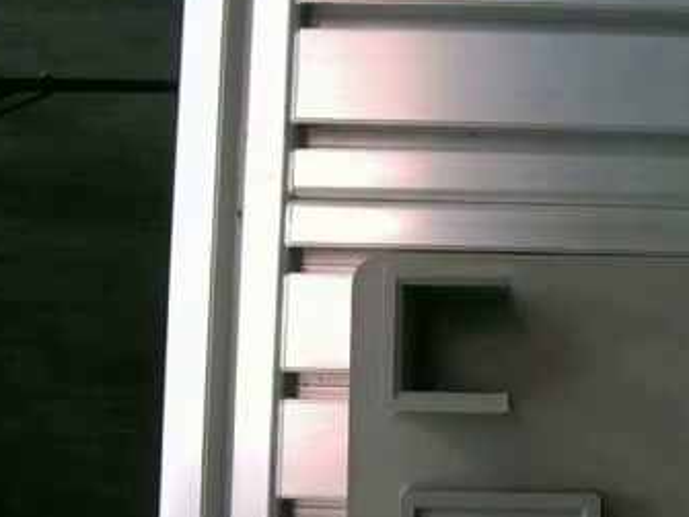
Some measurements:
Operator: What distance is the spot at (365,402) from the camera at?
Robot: 25 cm
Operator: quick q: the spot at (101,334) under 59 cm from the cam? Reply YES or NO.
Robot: NO
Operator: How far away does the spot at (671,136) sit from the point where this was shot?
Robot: 25 cm
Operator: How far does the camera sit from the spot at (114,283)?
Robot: 116 cm
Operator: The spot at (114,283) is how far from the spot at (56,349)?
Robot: 12 cm
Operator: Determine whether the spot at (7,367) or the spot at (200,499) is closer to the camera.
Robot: the spot at (200,499)
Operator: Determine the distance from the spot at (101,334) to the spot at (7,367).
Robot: 14 cm
